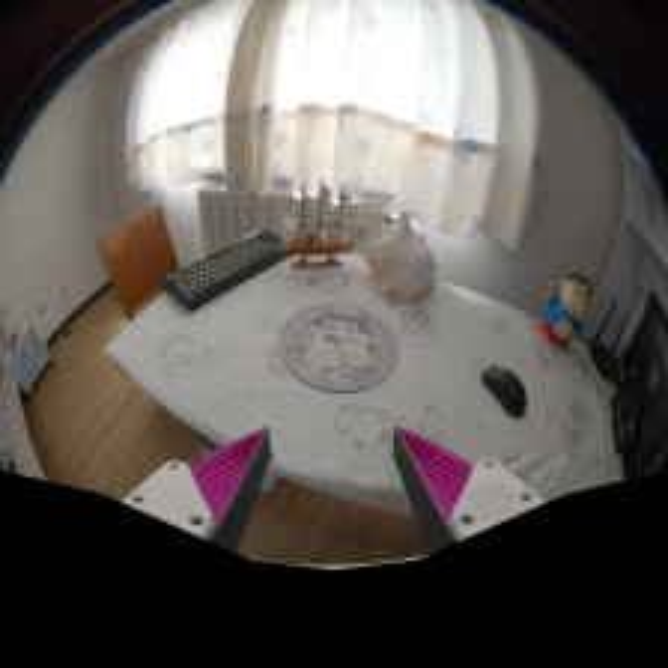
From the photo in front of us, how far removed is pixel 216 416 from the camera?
0.348 metres

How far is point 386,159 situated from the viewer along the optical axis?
0.736 m

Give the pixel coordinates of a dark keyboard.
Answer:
(228,272)

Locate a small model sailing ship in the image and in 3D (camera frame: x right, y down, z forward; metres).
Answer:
(317, 219), at (-0.040, -0.274, 0.587)

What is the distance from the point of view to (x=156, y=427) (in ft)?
3.273

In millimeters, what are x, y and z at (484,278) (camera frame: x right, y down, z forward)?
(580, -209, 873)

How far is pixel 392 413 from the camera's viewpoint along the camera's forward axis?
389 mm

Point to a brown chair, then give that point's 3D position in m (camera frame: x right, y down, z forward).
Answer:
(138, 257), at (-0.776, -0.297, 0.781)

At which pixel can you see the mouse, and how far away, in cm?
(505, 389), 40.6 cm

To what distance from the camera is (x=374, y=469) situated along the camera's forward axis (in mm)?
321

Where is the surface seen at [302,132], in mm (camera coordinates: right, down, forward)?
(-106, -670, 676)

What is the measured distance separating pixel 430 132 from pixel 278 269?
24.14 inches

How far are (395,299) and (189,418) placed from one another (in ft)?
1.613

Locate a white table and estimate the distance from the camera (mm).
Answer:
[225,404], 364 mm

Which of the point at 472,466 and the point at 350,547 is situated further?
the point at 350,547

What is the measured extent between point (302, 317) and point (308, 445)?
0.264 m

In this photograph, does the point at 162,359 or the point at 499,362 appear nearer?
the point at 162,359

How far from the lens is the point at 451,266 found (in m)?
0.906

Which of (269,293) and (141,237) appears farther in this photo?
(141,237)

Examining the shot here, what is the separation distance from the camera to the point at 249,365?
0.423 metres

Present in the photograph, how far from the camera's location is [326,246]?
63.5 centimetres

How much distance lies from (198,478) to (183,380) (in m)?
0.356
